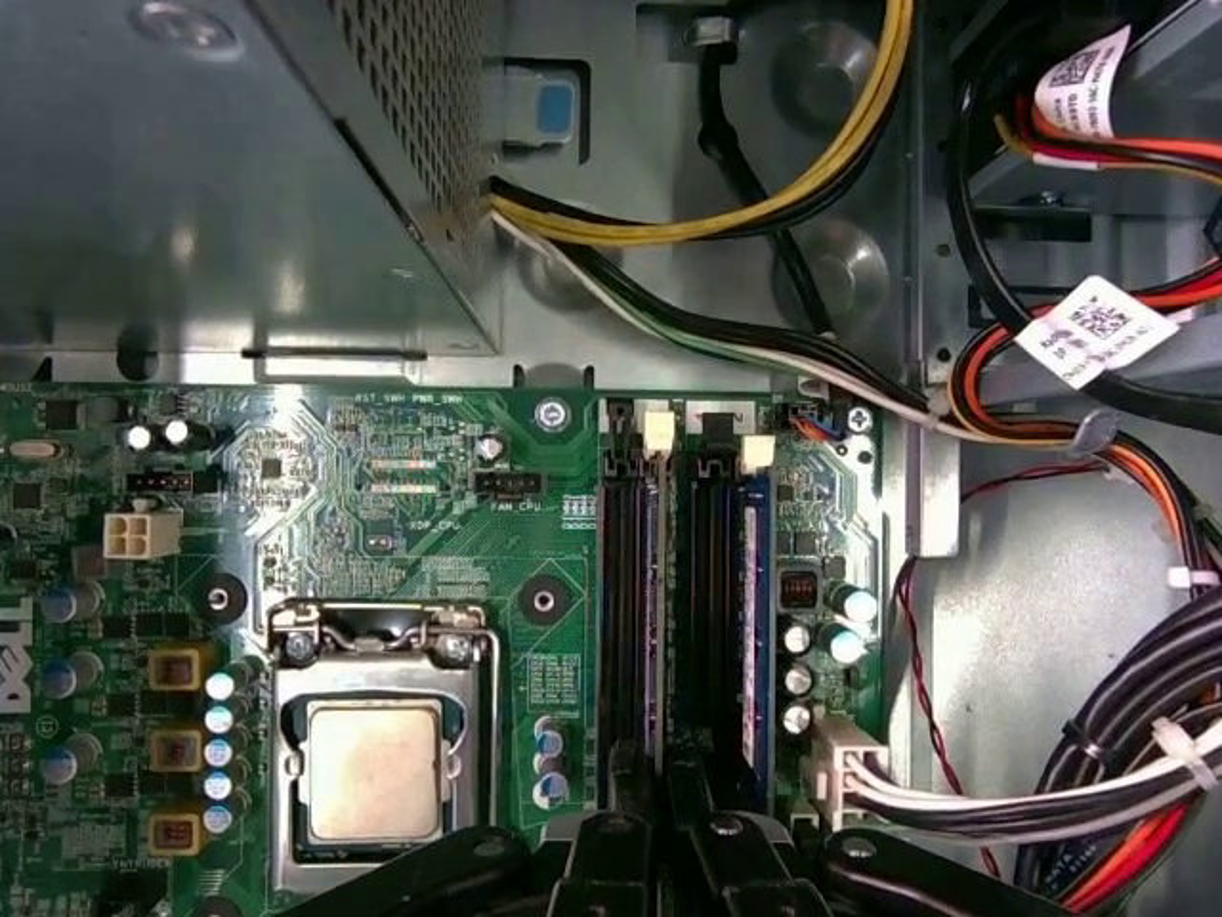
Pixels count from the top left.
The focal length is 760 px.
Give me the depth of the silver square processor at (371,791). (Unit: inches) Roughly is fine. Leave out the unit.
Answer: 7
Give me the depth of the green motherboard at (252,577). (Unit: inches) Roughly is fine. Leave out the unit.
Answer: 7
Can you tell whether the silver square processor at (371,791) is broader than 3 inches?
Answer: nope
